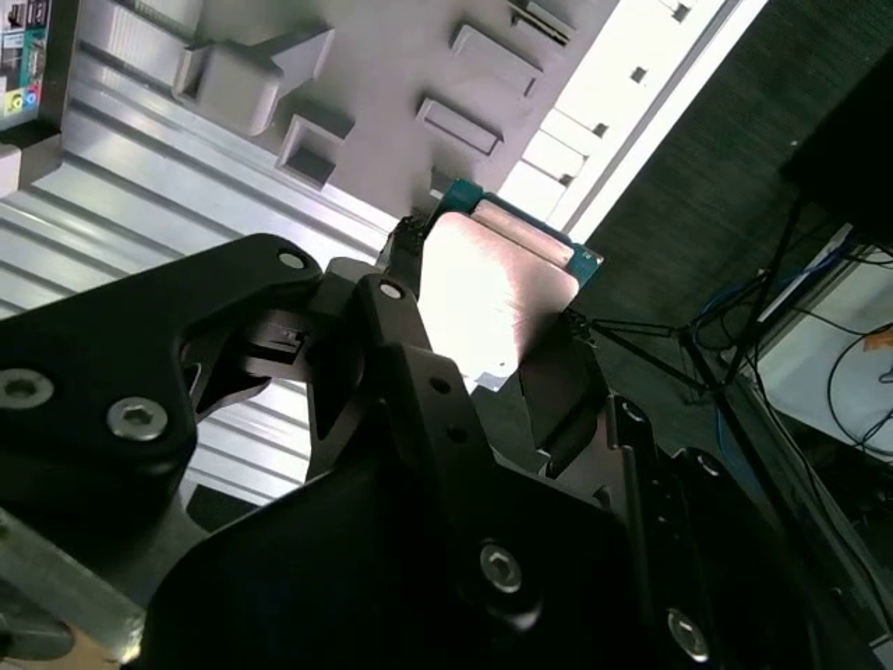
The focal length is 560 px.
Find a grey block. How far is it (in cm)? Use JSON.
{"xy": [484, 55], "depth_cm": 33.3}
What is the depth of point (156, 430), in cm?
6.3
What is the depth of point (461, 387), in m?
0.088
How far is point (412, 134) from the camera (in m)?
0.369
